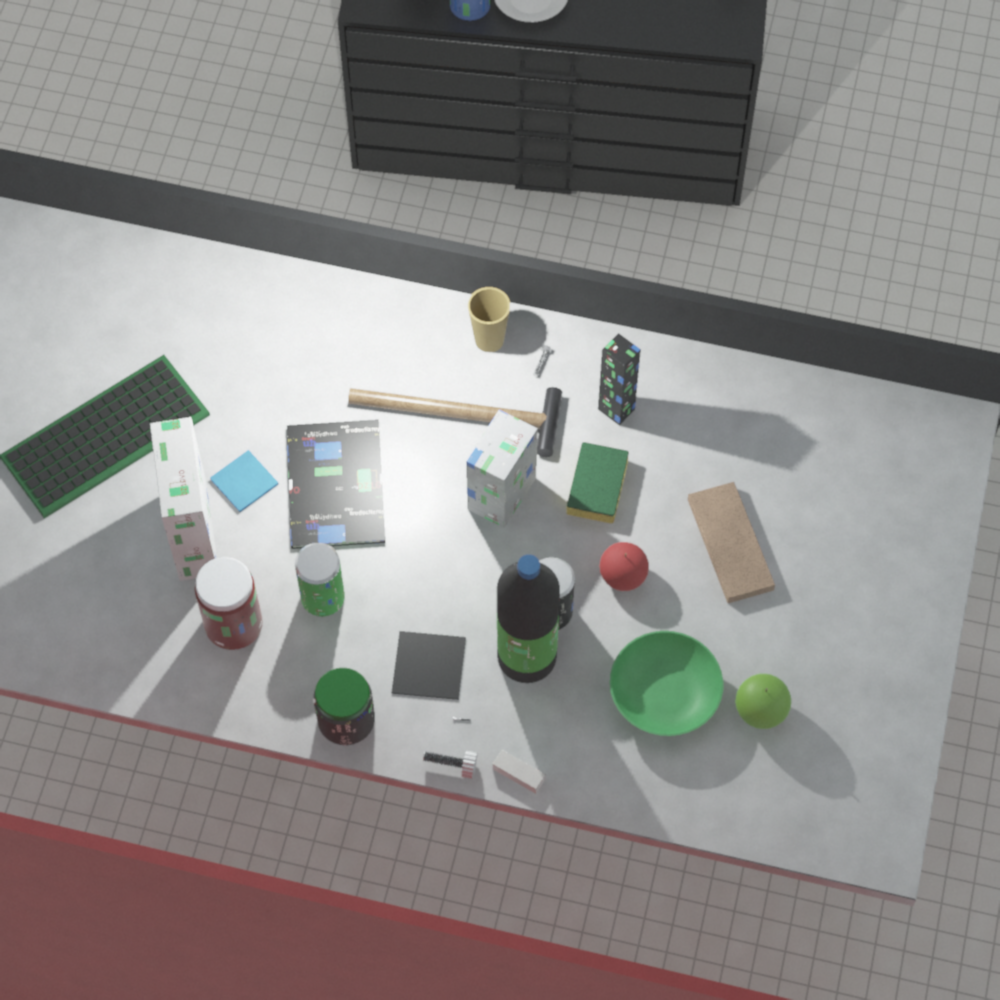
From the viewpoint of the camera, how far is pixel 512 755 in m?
3.411

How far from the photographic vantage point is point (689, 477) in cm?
363.6

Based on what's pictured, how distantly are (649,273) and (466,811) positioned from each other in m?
1.213

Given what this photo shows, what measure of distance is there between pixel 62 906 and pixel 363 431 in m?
0.841

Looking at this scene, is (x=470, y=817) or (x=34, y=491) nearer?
(x=34, y=491)

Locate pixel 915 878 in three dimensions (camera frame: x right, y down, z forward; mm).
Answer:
(583, 531, 3346)

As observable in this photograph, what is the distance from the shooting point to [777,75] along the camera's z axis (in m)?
5.094

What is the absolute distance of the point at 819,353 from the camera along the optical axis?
3.690m

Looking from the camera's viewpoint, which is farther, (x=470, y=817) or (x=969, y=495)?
(x=470, y=817)

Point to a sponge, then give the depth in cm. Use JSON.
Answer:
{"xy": [597, 482], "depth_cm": 359.7}

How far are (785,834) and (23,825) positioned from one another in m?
1.060

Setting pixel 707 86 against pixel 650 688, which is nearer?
pixel 650 688

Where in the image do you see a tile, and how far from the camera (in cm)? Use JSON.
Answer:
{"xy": [428, 665], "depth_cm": 349.1}

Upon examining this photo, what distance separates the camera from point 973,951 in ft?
13.846

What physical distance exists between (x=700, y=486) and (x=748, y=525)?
0.341 ft

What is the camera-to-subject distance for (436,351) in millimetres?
3738

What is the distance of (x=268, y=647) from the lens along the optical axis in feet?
11.512

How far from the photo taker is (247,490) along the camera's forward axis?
361.8cm

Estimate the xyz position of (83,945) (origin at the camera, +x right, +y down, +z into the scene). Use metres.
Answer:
(-0.627, 0.670, 3.587)
